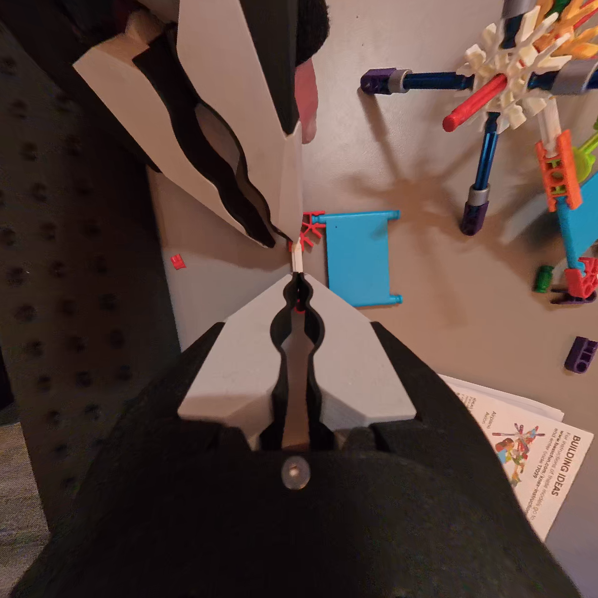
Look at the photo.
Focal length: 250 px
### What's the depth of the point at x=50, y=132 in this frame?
13.6cm.

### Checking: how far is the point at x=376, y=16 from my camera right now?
15.0cm.

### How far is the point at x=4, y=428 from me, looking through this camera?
104.2cm.

